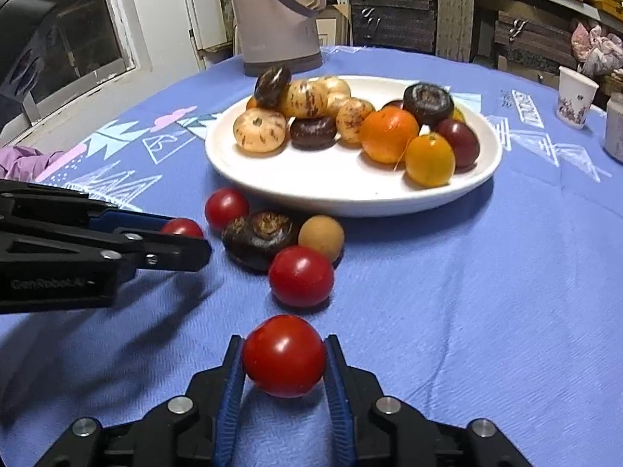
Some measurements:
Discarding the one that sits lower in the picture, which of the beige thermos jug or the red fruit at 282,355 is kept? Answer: the beige thermos jug
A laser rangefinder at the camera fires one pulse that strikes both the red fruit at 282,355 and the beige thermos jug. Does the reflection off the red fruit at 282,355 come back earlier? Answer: yes
